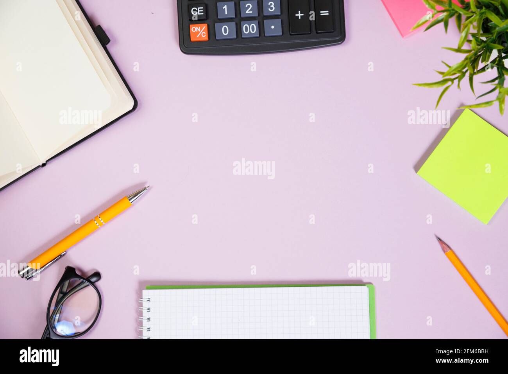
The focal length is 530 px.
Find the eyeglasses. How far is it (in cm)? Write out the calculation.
Location: (72, 306)
Edge pixels: (57, 338), (96, 271)
Size in pixels = sqrt((96 - 57)^2 + (338 - 271)^2) = 78 px
Physical size ≈ 7.0 cm
Distance from the camera = focal length * physical size / size in pixels = 530 * 7.0 / 78 = 47.6 cm
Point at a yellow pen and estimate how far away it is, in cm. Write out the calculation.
Location: (77, 235)
Edge pixels: (20, 276), (149, 186)
Size in pixels = sqrt((149 - 20)^2 + (276 - 186)^2) = 157 px
Physical size ≈ 14.0 cm
Distance from the camera = focal length * physical size / size in pixels = 530 * 14.0 / 157 = 47.3 cm
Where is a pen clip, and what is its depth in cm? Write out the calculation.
Location: (35, 272)
Edge pixels: (20, 277), (65, 252)
Size in pixels = sqrt((65 - 20)^2 + (277 - 252)^2) = 51 px
Physical size ≈ 4.6 cm
Distance from the camera = focal length * physical size / size in pixels = 530 * 4.6 / 51 = 47.8 cm
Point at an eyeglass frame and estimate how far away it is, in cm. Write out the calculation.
Location: (59, 285)
Edge pixels: (52, 338), (96, 271)
Size in pixels = sqrt((96 - 52)^2 + (338 - 271)^2) = 80 px
Physical size ≈ 7.2 cm
Distance from the camera = focal length * physical size / size in pixels = 530 * 7.2 / 80 = 47.7 cm
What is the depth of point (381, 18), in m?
0.482
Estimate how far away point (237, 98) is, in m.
0.488
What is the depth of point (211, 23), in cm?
47.3
